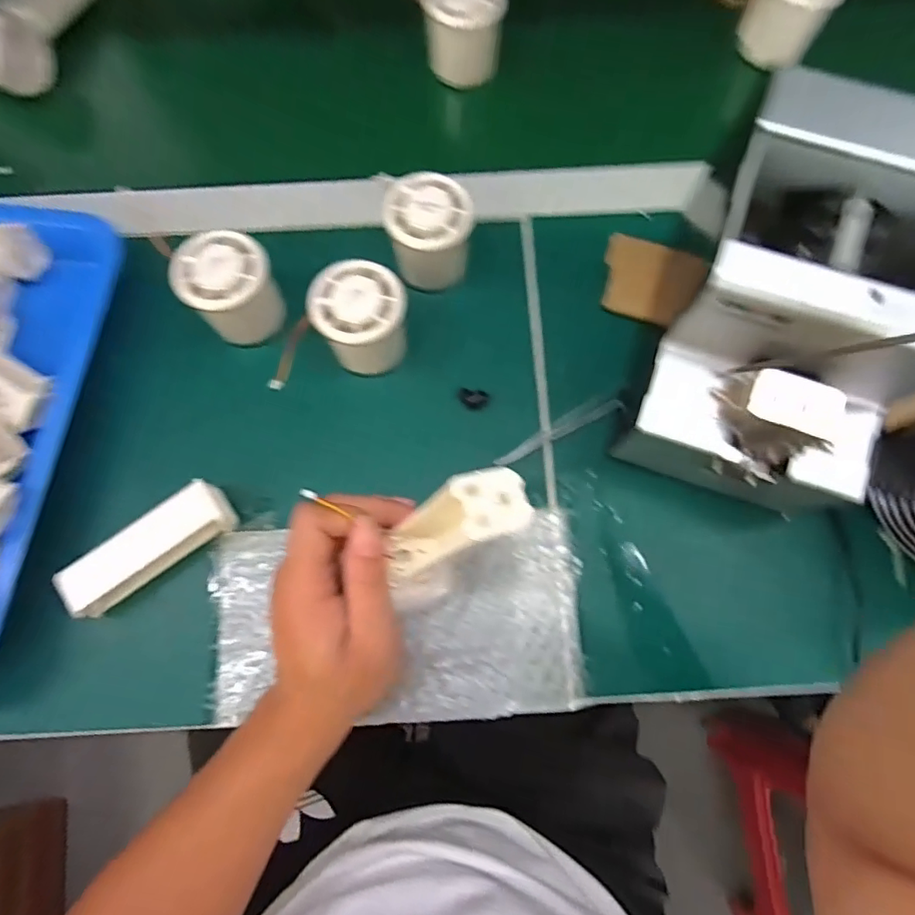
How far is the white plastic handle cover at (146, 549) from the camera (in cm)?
36.5
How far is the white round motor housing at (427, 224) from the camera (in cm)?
40.1
